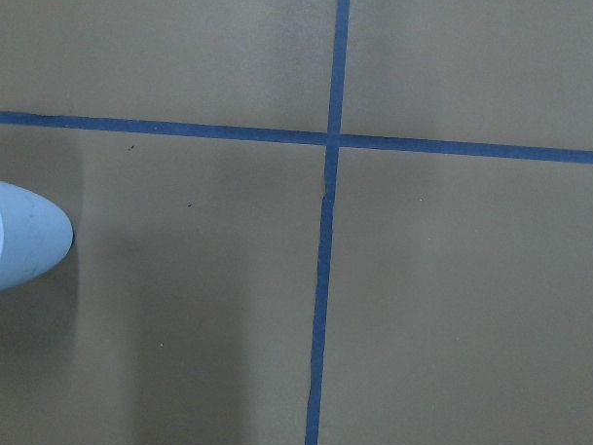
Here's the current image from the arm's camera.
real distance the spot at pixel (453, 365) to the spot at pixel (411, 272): 0.081m
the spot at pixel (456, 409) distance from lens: 0.356m
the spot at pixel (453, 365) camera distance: 0.356m
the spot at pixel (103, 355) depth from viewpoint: 0.357m
